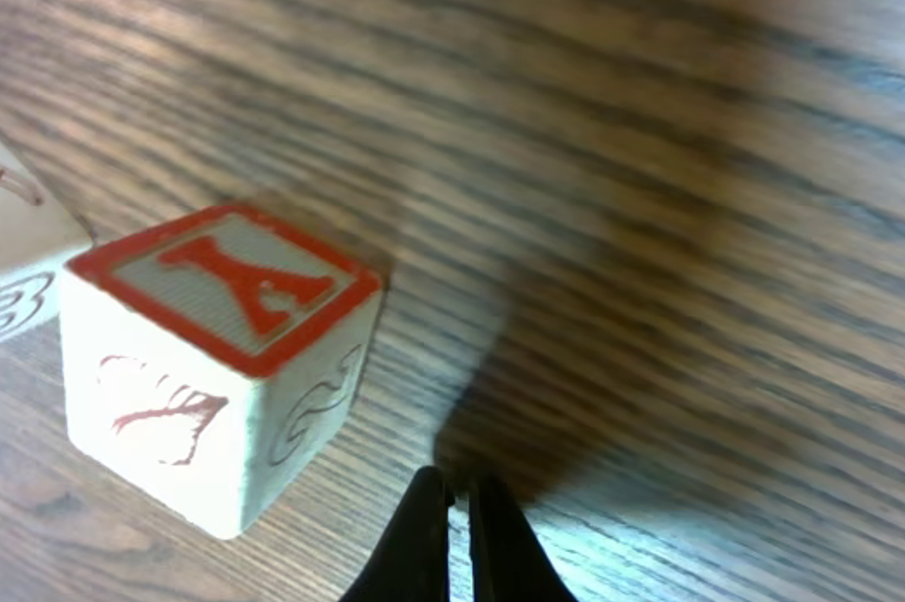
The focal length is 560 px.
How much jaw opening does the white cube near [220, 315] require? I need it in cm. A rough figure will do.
4 centimeters.
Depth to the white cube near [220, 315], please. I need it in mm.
67 millimeters.
